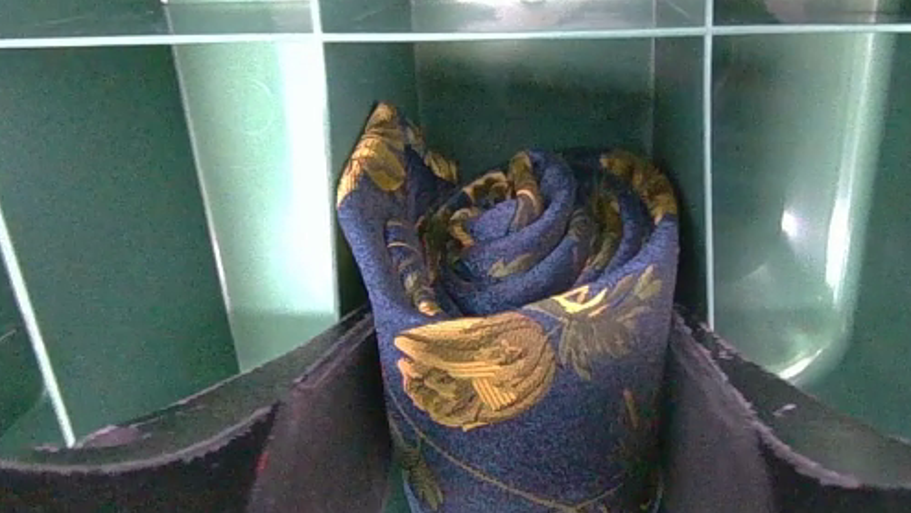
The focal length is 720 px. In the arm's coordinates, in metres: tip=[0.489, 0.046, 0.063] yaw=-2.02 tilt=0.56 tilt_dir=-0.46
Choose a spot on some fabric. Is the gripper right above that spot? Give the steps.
Fabric: at (519, 283)
Going straight down, the gripper lands at: (527, 308)
Error right in the image ≈ -0.001 m
Error up in the image ≈ 0.012 m
Image right, in the arm's axes = (cos(yaw), sin(yaw)) = (cos(-2.02), sin(-2.02)) = (-0.434, -0.901)
Image up, in the arm's axes = (-sin(yaw), cos(yaw)) = (0.901, -0.434)
Move = error right × image right + error up × image up = -0.001 × (-0.434, -0.901) + 0.012 × (0.901, -0.434) = (0.011, -0.004) m
Goal = tip + move = (0.489, 0.046) + (0.011, -0.004) = (0.500, 0.042) m
Length of the move = √(0.011² + (-0.004)²) = 0.012 m
Lined up (within 0.02 m)? 0.012 < 0.02, so yes
